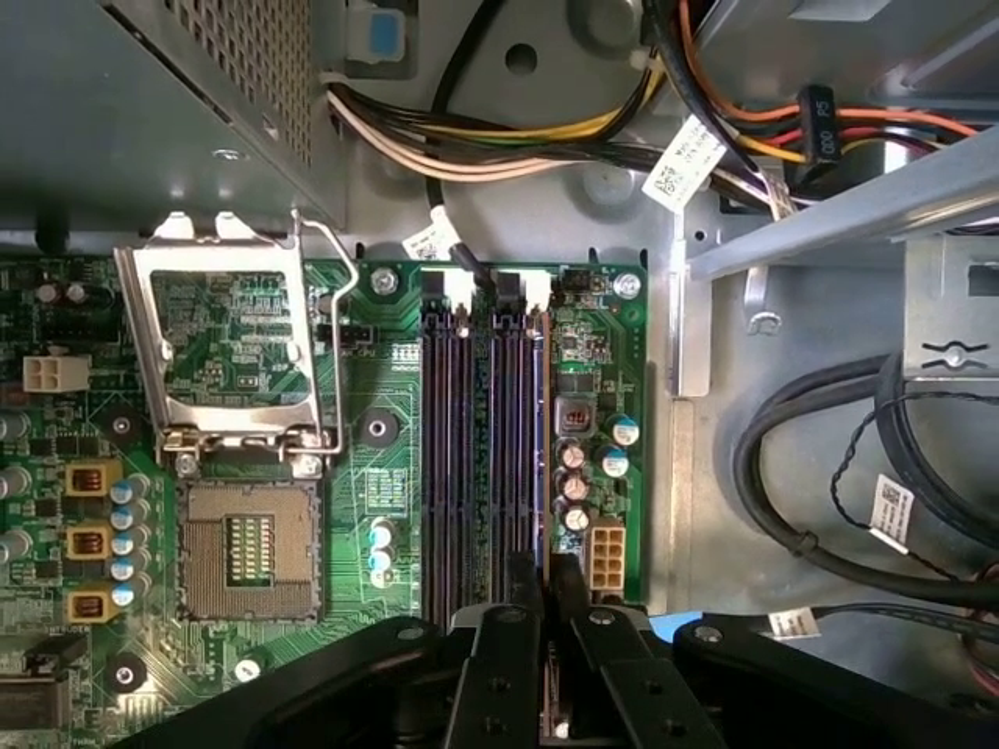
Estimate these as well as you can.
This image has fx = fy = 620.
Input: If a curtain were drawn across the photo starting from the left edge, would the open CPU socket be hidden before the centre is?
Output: yes
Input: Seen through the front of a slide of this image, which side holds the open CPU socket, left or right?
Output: left
